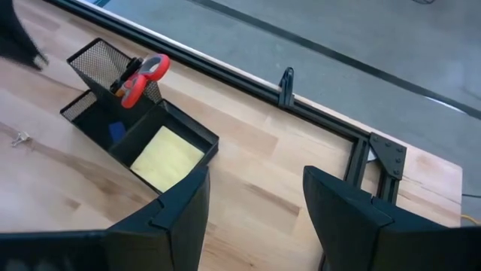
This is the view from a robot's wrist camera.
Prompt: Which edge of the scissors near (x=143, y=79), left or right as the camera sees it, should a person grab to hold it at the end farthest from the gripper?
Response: Left

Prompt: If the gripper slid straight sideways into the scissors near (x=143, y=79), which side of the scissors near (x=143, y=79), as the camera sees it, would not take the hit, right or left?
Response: Left

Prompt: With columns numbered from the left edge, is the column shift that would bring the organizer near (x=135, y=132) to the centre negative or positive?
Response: Positive

